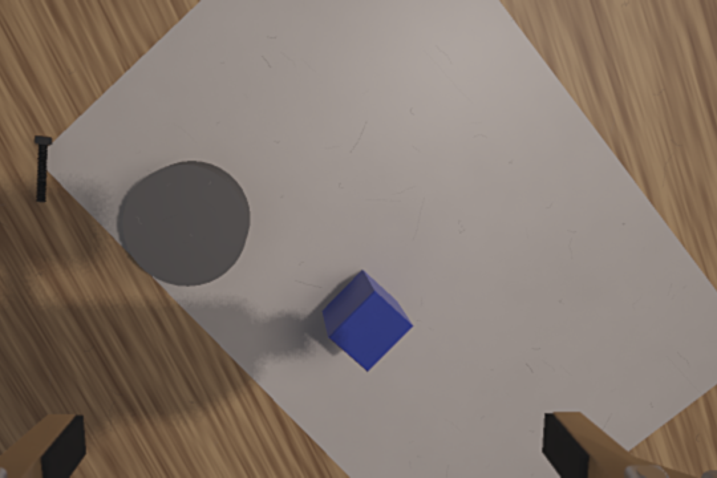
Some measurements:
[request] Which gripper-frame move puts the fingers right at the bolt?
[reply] 137 mm left / 53 mm up / 166 mm forward
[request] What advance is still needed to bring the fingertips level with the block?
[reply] about 141 mm
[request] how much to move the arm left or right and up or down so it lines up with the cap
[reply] 60 mm left / 27 mm up
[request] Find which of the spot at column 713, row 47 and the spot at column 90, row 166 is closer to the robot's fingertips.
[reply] the spot at column 90, row 166
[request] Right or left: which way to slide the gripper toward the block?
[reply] right
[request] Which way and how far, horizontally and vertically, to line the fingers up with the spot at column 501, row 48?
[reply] 97 mm right / 112 mm up
